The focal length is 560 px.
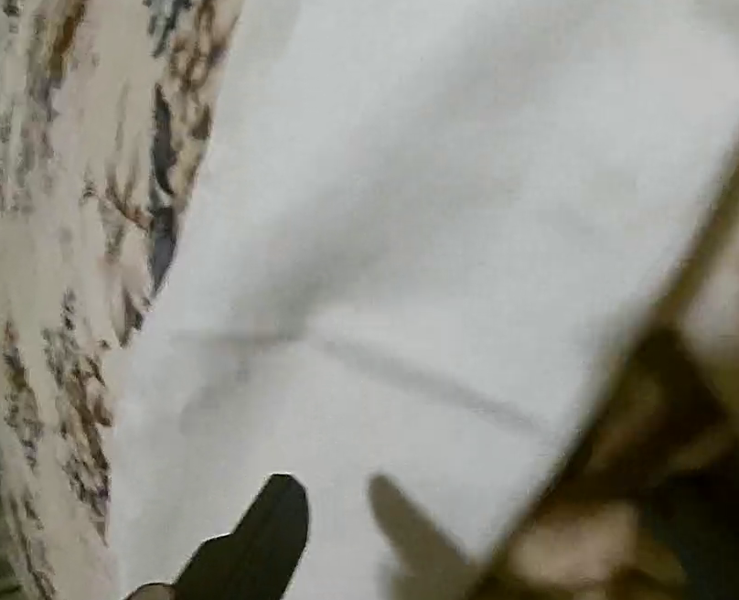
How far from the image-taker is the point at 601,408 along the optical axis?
11.8cm

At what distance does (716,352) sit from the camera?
0.325ft

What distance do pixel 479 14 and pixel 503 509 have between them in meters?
0.130

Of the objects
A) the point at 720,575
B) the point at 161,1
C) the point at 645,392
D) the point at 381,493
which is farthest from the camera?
the point at 161,1

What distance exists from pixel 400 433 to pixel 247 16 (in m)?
0.168

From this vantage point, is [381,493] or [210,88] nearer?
[381,493]

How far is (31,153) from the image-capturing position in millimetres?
531

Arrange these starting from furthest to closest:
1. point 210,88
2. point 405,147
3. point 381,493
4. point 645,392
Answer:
point 210,88 → point 381,493 → point 405,147 → point 645,392

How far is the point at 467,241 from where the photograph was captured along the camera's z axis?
13.9 centimetres

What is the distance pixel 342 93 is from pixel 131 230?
192mm

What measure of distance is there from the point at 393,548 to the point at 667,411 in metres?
0.100

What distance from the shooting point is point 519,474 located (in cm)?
13.5

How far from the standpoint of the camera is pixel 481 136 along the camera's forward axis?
0.434 ft

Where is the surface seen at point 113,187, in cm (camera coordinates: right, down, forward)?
(-16.1, -7.0, 32.1)

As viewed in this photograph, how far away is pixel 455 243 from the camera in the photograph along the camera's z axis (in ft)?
0.463

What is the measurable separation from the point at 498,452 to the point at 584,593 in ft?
0.147

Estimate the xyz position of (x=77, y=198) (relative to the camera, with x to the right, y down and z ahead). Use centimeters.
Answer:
(-22.5, -7.8, 38.3)

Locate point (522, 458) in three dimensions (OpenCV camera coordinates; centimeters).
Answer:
(3.8, 4.0, 13.4)

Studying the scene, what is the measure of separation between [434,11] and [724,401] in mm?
121

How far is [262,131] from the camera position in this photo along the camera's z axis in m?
0.191

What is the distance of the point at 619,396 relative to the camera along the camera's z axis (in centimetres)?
11.5

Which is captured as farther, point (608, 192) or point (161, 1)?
point (161, 1)

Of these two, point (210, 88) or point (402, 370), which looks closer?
point (402, 370)
